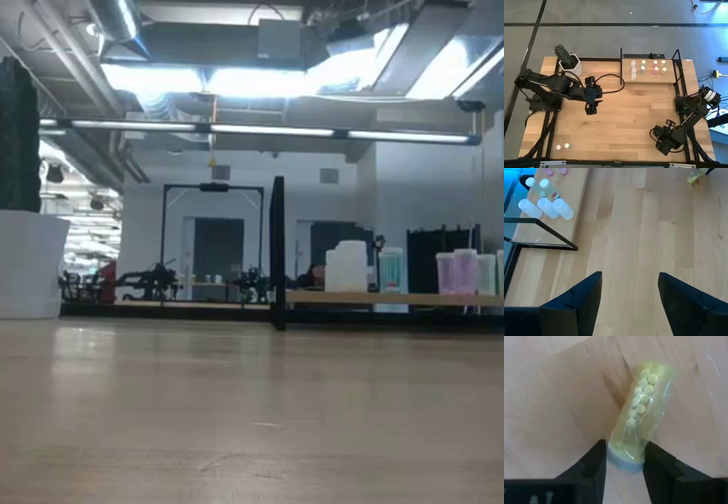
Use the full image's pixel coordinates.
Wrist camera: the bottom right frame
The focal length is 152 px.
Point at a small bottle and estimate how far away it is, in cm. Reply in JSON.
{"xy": [642, 415], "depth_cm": 9.7}
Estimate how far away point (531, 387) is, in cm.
9.1
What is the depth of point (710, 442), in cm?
12.2
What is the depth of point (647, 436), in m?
0.10
